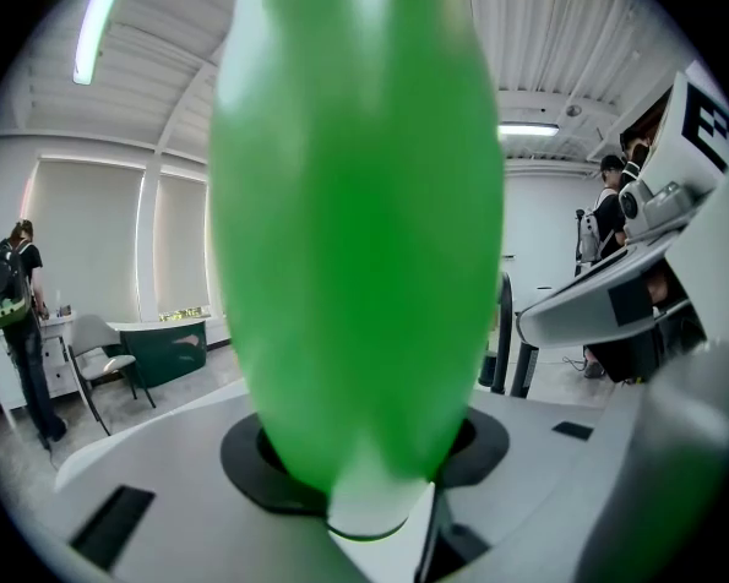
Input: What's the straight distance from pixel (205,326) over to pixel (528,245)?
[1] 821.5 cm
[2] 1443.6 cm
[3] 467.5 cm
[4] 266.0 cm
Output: [3] 467.5 cm
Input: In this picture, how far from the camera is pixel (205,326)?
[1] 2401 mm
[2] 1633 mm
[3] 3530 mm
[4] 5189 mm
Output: [2] 1633 mm
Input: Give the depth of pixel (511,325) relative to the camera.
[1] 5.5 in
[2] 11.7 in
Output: [2] 11.7 in
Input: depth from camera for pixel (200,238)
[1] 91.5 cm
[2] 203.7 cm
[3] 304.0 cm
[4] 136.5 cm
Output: [2] 203.7 cm
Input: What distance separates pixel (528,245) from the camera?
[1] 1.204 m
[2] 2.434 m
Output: [2] 2.434 m
